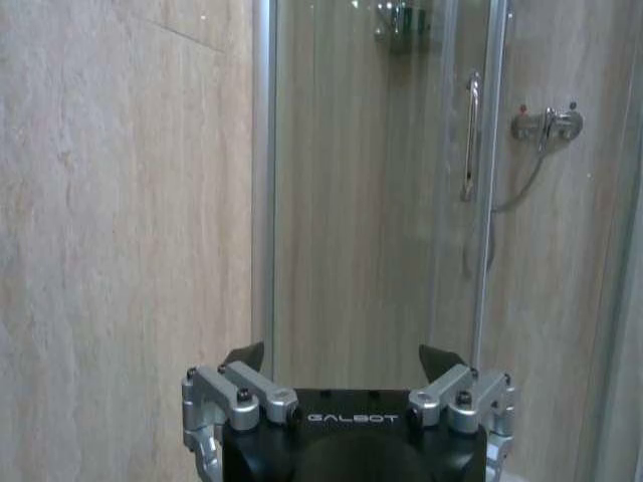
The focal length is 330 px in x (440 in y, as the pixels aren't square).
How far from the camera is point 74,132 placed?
0.445 metres

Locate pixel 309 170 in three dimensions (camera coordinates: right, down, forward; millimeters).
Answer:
(-34, -118, 715)

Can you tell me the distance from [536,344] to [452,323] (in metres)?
0.830

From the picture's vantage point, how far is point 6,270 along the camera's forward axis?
1.307 ft

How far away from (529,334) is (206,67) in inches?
48.31

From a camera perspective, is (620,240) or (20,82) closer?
(20,82)

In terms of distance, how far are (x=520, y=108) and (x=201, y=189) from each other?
1.086 m

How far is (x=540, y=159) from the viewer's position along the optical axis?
3.683 feet

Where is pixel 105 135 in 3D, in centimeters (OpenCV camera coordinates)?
(-32.1, -11.8, 47.6)

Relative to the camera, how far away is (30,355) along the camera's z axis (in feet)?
1.391

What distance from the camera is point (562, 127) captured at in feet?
3.509

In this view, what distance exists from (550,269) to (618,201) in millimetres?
245

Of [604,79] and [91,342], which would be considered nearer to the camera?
[91,342]

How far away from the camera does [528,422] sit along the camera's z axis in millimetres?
1203

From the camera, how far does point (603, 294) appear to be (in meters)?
1.067

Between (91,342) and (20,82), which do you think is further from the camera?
(91,342)

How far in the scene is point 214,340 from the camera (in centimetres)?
67.6

